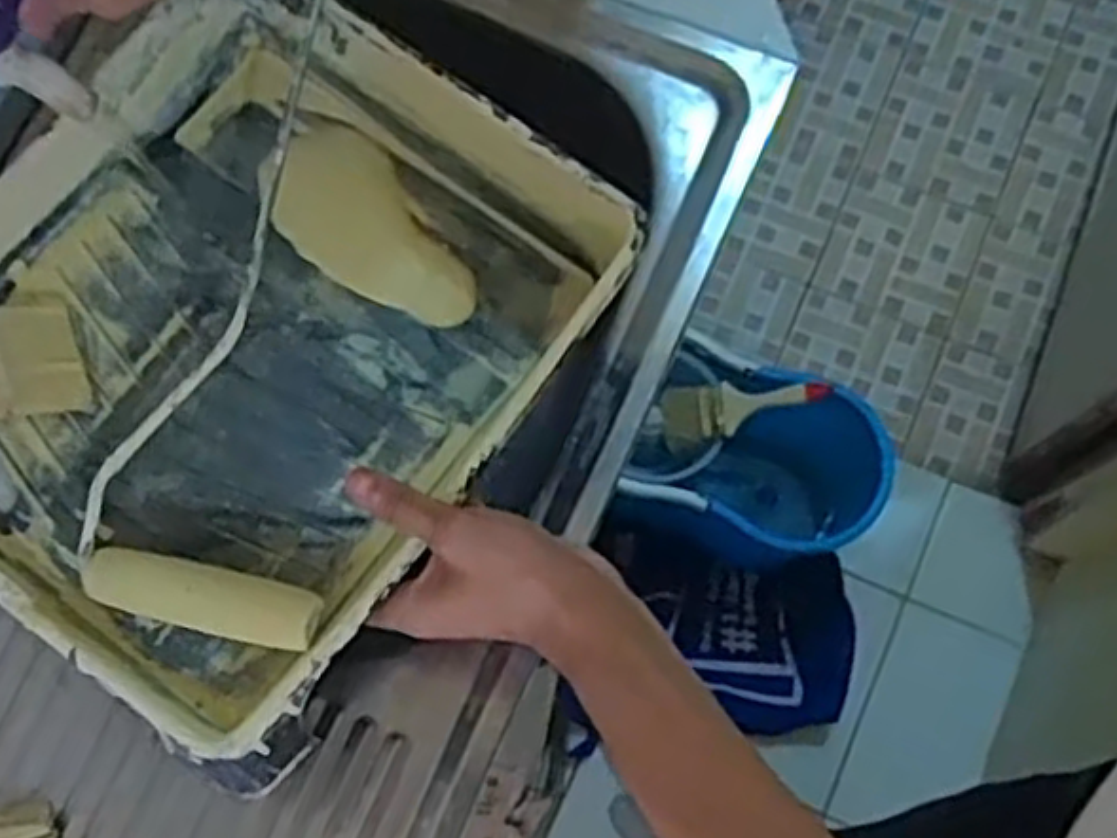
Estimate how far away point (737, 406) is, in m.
1.30
